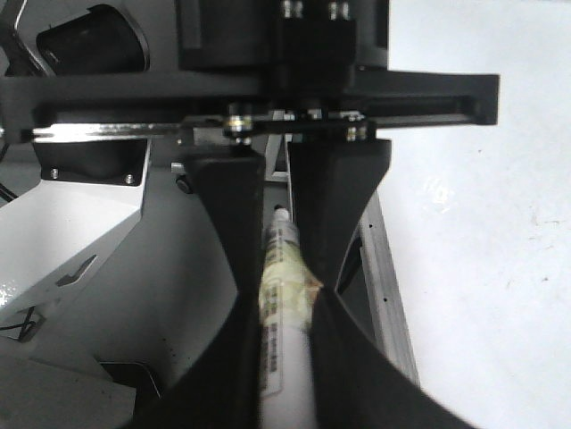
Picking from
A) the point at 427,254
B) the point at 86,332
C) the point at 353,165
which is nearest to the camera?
the point at 353,165

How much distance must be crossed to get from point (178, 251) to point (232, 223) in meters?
1.224

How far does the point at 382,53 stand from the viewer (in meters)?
0.120

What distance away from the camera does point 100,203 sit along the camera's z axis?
44.1 centimetres

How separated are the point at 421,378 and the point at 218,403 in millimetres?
248

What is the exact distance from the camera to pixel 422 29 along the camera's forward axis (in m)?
0.432

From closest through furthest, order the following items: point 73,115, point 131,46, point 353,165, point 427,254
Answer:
point 73,115, point 353,165, point 427,254, point 131,46

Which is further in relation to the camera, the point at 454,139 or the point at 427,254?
the point at 454,139

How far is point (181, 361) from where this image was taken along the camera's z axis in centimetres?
112.8

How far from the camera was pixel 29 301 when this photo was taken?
0.445 metres

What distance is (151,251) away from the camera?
129.9 centimetres

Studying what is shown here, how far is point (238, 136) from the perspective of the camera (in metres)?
0.133

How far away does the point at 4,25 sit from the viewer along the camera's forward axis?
309 millimetres

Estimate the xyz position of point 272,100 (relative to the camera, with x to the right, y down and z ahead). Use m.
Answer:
(-0.005, -0.030, 0.127)

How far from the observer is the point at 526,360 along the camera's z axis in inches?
10.01

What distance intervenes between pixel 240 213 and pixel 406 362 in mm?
205

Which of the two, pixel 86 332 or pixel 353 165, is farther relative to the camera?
pixel 86 332

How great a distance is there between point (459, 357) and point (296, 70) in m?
0.232

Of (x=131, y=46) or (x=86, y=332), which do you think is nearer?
(x=131, y=46)

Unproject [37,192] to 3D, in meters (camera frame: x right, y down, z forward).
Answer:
(-0.250, -0.012, 0.439)

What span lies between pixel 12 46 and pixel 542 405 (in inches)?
16.05

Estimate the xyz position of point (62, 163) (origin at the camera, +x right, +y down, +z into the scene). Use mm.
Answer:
(-223, -41, 435)

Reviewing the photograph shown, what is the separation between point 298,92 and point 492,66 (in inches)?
12.19
